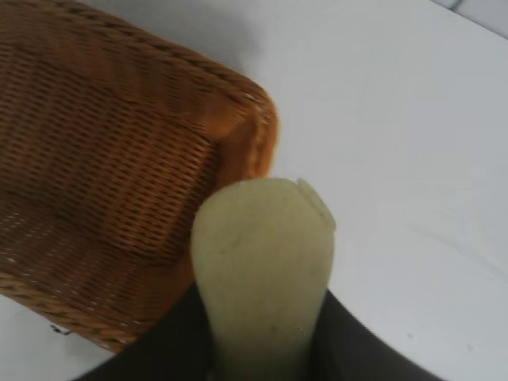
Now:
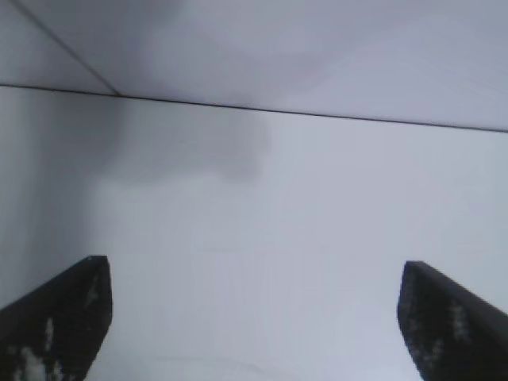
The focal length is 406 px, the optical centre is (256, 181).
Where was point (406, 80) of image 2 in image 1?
out of view
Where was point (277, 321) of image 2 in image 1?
out of view
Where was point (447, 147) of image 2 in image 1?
out of view
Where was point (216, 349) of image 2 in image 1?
[472, 225]
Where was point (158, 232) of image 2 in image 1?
[461, 118]
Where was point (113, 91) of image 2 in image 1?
out of view
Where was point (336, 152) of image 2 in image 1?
out of view
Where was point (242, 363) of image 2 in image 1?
[488, 243]
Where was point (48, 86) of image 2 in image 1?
out of view
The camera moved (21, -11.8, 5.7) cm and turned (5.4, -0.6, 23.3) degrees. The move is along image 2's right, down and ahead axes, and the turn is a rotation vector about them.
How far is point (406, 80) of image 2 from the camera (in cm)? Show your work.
In image 1: out of view, so can't triangulate
Estimated depth ~ 21.6 cm
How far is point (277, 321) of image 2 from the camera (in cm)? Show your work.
In image 1: out of view, so can't triangulate
Estimated depth ~ 27.3 cm
